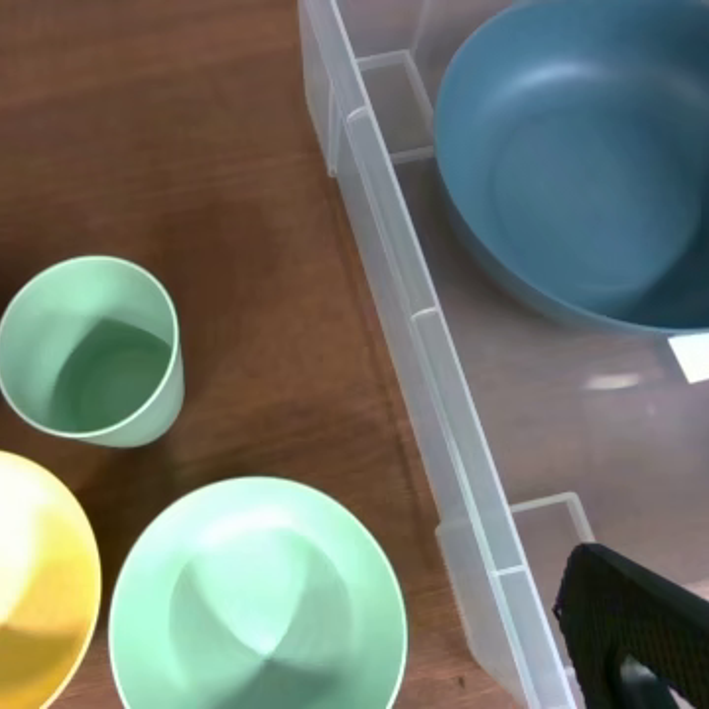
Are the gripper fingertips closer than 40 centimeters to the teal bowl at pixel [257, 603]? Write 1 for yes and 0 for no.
1
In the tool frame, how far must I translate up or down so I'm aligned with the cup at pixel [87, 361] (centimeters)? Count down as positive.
7.7
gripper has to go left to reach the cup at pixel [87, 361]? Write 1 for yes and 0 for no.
1
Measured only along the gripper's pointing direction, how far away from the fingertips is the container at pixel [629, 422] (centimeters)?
20.6
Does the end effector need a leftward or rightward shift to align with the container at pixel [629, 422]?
right
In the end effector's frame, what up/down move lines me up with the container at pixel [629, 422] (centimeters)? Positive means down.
10.1
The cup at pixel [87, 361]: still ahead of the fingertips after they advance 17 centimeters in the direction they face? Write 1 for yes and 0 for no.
1
